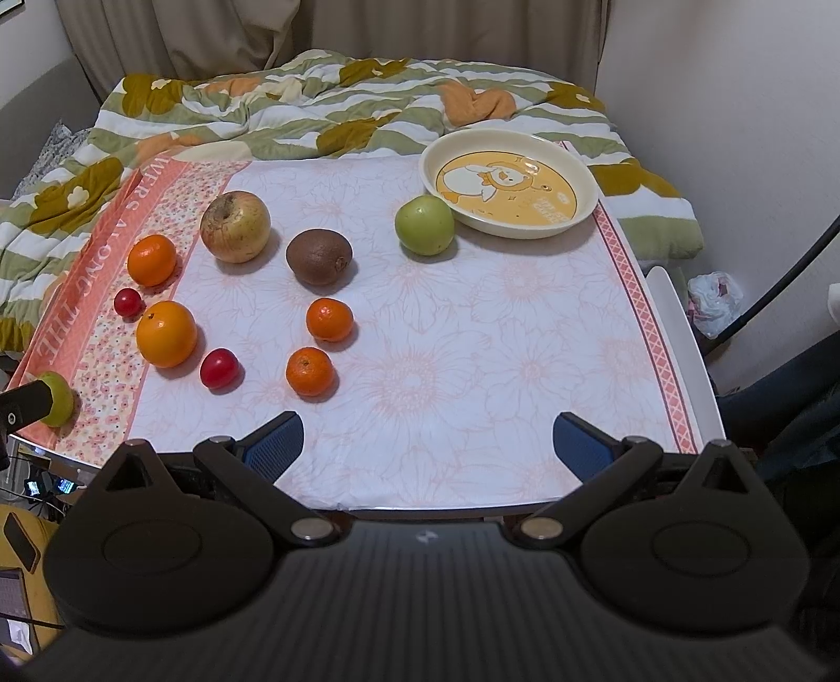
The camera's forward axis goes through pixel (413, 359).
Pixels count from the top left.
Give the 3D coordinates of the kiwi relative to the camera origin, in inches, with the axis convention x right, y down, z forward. (-3.5, -2.2, 12.7)
